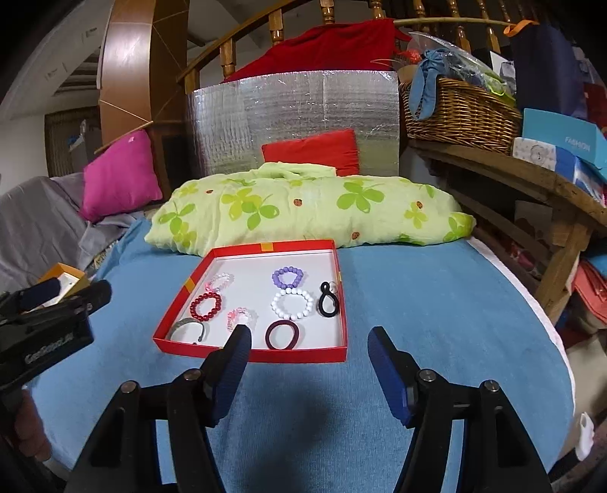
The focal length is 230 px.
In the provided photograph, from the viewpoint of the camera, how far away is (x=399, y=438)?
0.171m

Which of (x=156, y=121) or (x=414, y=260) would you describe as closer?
(x=414, y=260)

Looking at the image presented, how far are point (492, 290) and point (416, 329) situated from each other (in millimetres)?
205

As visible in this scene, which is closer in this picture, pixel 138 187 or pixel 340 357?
pixel 340 357

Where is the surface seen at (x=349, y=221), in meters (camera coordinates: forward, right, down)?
(0.467, 0.086, -0.095)

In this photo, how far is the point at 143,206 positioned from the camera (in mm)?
738

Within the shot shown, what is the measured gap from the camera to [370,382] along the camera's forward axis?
23.2 cm

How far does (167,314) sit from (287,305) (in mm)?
192

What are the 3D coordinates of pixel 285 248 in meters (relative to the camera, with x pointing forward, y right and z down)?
(0.476, -0.045, -0.040)

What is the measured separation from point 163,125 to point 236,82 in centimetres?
38.6

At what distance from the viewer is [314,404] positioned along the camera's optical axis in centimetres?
21.7

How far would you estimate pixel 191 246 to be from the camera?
50.5cm

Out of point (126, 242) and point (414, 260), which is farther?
point (126, 242)

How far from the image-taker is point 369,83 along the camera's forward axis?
745mm

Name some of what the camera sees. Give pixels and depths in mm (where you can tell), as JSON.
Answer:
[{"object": "red tray", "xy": [254, 356]}, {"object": "dark hair tie", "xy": [283, 334]}, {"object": "silver bangle", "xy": [188, 329]}, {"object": "wicker basket", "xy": [459, 114], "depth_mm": 463}]

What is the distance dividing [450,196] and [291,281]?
524 millimetres

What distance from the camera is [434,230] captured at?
1.547 feet

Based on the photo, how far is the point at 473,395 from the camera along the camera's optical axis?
0.204 ft
